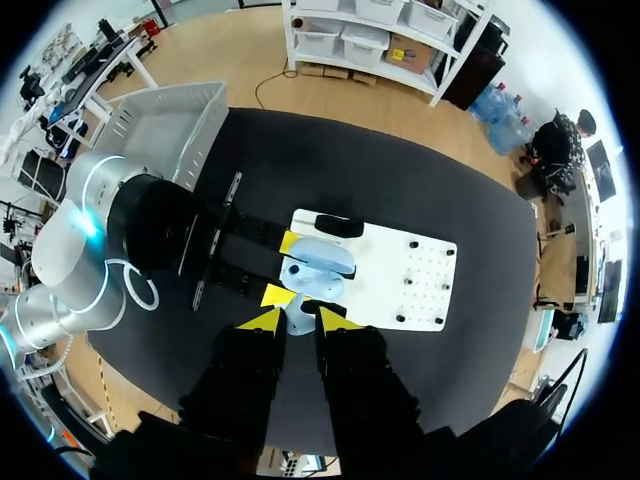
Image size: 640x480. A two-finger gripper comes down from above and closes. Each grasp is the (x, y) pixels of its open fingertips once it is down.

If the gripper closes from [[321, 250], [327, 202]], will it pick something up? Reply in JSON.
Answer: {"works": true}

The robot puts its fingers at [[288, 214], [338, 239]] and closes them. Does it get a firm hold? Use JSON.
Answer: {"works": false, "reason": "finger_hits_object"}

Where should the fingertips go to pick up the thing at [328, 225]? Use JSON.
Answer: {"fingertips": [[334, 244], [340, 213]]}

